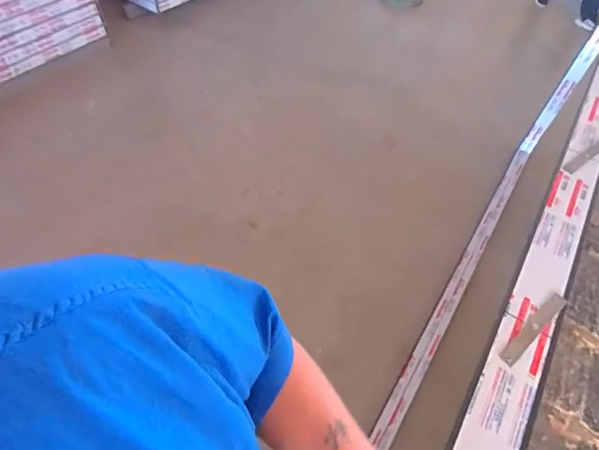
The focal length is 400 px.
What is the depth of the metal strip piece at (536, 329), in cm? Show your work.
Edges: (560, 296), (503, 361)
Physical size ≈ 12.5 cm
Size in pixels = √((560 - 503)² + (361 - 296)²) = 86 px
Depth = focal length × physical size / size in pixels = 400 × 12.5 / 86 = 58.1 cm
